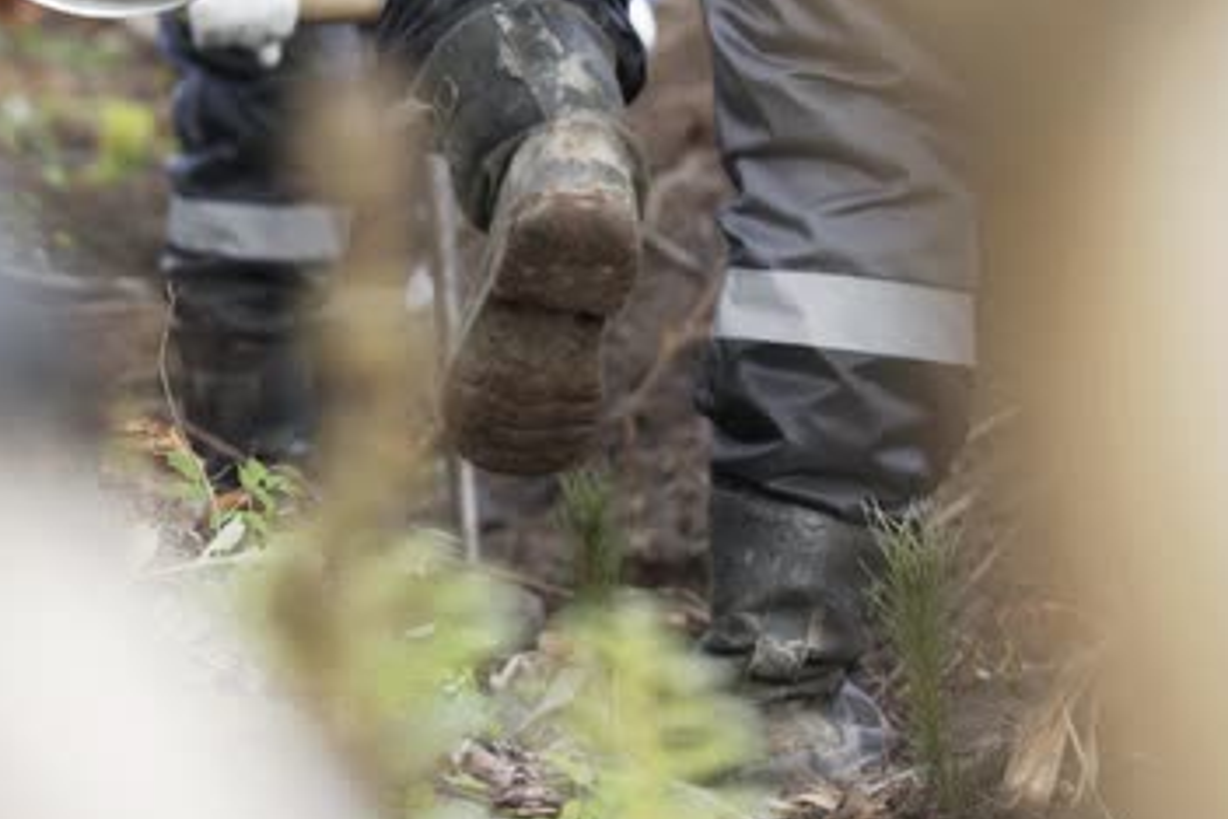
Query: Would a 0.08 metres slot accommodate the white reflective band near x=848, y=316 widthwise? Write 1 for yes and 0 for no.
Result: 1
Query: From this photo, how wide is the boot sole? (Unit: metres) Reply in plain English.
Result: Edge to edge, the boot sole spans 0.10 metres.
Query: The white glove near x=250, y=8 vs the rubber boot near x=533, y=225, which is nearer the lens? Reply in plain English.
Result: Of the white glove near x=250, y=8 and the rubber boot near x=533, y=225, the one in front from the camera's view is the rubber boot.
Query: How long is the white reflective band near x=848, y=316, as best you can tell? (Unit: metres) Reply in plain English.
Result: The object referred to as the white reflective band near x=848, y=316 is roughly 0.18 metres long.
